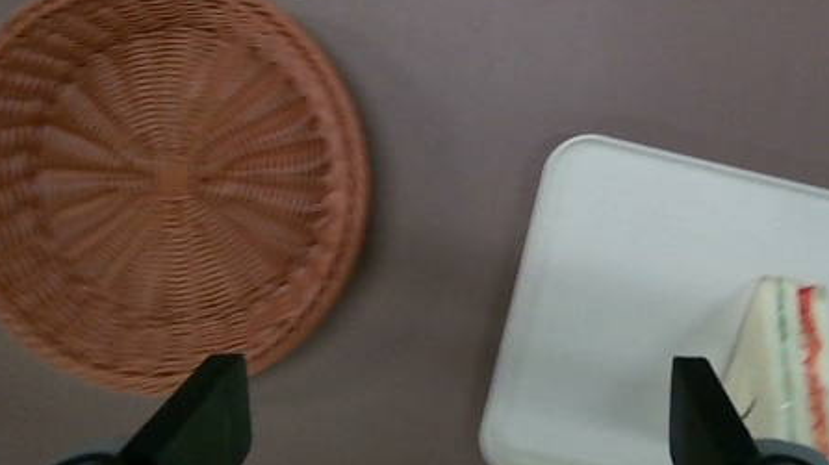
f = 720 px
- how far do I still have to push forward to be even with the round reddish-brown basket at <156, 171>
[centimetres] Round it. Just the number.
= 37
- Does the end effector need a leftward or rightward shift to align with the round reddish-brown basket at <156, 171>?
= left
